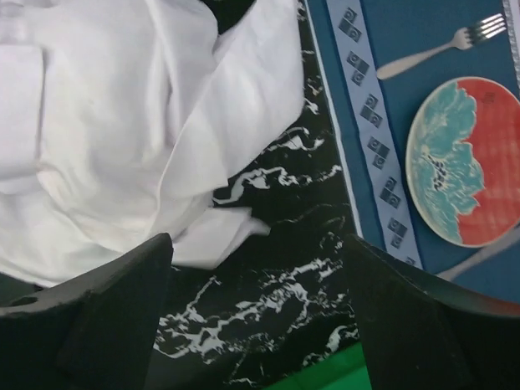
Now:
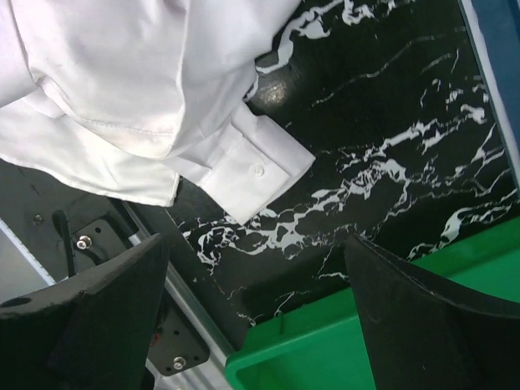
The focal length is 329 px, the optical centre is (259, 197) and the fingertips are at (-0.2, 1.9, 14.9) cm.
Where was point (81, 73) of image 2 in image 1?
[90, 178]
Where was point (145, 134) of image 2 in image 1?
[120, 231]
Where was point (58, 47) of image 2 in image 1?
[76, 154]
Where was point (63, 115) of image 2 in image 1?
[15, 195]
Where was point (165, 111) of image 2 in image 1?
[141, 216]
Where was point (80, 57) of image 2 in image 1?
[92, 167]
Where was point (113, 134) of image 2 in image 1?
[91, 226]
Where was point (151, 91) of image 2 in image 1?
[135, 199]
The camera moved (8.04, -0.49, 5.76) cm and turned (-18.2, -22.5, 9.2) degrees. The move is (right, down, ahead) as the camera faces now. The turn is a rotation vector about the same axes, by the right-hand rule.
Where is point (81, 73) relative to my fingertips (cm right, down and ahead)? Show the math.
In image 1: (90, 178)
Lens distortion: small
Without the rotation = (90, 178) rotated by (18.2, 22.5, -9.2) degrees = (218, 92)
Parallax in x = 218 - 81 = 137 px
Pixels from centre = 218 - 259 = -41 px
Depth = (focal length * move right - pixels from centre * move ahead) / parallax = (329 * 8.04 - (-41) * 5.76) / 137 = (2645.16 - (-236.16)) / 137 = 2881.32 / 137 = 21.0 cm
Right of the camera: about -11.5 cm
Down from the camera: about -8.1 cm
Offset = (right, down, depth) - fingertips = (-11.5, -8.1, 21.0) - (-0.2, 1.9, 14.9) = (-11.3, -10.0, 6.1) cm
Is that point where the fingertips would close? no
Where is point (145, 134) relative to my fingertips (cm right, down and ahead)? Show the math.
In image 1: (120, 231)
Lens distortion: small
Without the rotation = (120, 231) rotated by (18.2, 22.5, -9.2) degrees = (255, 136)
Parallax in x = 255 - 145 = 110 px
Pixels from centre = 255 - 259 = -4 px
Depth = (focal length * move right - pixels from centre * move ahead) / parallax = (329 * 8.04 - (-4) * 5.76) / 110 = (2645.16 - (-23.04)) / 110 = 2668.2 / 110 = 24.3 cm
Right of the camera = (x - centre x) * depth / focal length = (145 - 259) * 24.3 / 329 = -8.4 cm
Down from the camera = (y - centre y) * depth / focal length = (134 - 197) * 24.3 / 329 = -4.7 cm
Offset = (right, down, depth) - fingertips = (-8.4, -4.7, 24.3) - (-0.2, 1.9, 14.9) = (-8.2, -6.6, 9.4) cm
Is that point where the fingertips would close? no
